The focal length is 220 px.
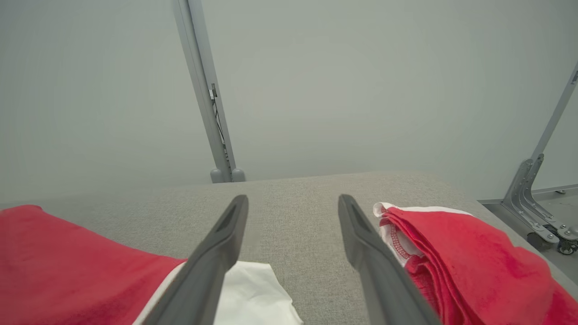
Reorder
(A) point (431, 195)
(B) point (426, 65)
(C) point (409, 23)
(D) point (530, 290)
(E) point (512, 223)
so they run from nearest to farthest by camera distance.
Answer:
(D) point (530, 290) < (A) point (431, 195) < (C) point (409, 23) < (B) point (426, 65) < (E) point (512, 223)

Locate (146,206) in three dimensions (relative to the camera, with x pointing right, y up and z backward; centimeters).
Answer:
(-23.7, -4.3, -36.8)

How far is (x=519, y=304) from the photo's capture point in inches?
5.98

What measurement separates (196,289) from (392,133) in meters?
0.721

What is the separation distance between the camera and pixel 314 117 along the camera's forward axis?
2.138 ft

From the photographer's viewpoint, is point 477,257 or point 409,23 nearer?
point 477,257

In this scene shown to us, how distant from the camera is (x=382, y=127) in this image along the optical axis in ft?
2.176

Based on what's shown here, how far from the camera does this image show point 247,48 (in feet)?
1.839

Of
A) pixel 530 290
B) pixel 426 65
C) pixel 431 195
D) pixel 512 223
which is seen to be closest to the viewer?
pixel 530 290

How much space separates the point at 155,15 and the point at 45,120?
1.601 feet

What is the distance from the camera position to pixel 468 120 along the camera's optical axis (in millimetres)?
643

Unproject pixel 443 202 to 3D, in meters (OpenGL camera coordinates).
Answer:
(0.238, -0.033, -0.335)

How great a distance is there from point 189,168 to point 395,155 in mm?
677

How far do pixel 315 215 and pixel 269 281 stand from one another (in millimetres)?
134

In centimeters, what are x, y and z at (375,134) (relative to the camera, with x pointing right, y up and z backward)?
(26.5, 14.2, -67.4)

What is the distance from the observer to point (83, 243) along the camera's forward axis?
0.250 metres

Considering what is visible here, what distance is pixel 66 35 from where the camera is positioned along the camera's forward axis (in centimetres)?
53.6

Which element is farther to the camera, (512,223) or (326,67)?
(512,223)

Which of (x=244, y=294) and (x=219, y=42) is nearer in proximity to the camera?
(x=244, y=294)

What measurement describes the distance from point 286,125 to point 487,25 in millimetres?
563

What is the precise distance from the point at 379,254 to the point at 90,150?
3.037 feet

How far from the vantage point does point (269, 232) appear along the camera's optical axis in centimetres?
28.9

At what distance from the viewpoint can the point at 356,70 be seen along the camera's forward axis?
582 millimetres
